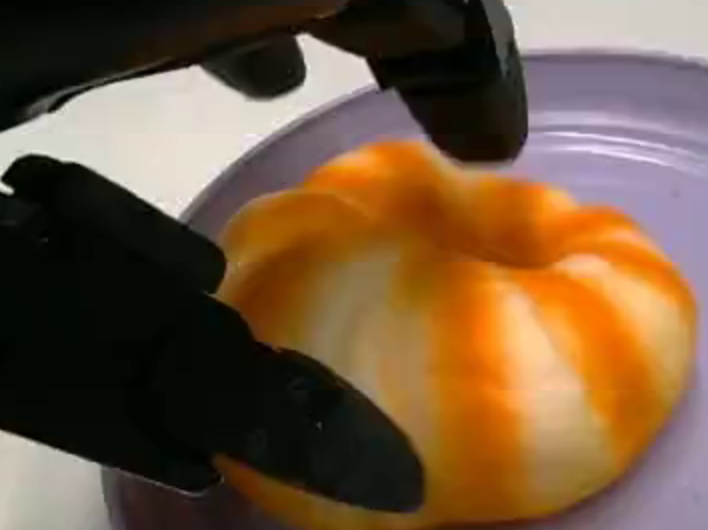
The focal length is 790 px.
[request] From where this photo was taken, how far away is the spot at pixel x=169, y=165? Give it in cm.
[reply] 27.5 centimetres.
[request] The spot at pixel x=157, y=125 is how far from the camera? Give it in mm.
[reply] 294 millimetres.
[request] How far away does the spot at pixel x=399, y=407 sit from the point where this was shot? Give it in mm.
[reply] 138 millimetres.
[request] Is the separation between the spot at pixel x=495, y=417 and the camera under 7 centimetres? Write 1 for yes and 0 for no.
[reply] 0
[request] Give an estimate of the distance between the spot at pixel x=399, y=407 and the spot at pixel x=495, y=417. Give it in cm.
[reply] 1.7 centimetres.
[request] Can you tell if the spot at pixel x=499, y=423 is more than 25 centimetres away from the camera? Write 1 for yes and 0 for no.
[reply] 0
